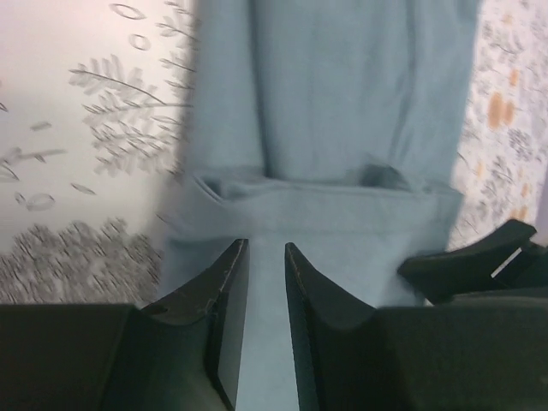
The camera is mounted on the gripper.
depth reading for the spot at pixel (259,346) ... 188 millimetres
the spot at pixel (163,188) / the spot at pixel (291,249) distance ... 65 millimetres
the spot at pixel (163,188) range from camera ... 152 millimetres
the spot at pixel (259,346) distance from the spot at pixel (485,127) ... 334 millimetres
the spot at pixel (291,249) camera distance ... 133 millimetres
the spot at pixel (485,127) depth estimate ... 355 millimetres
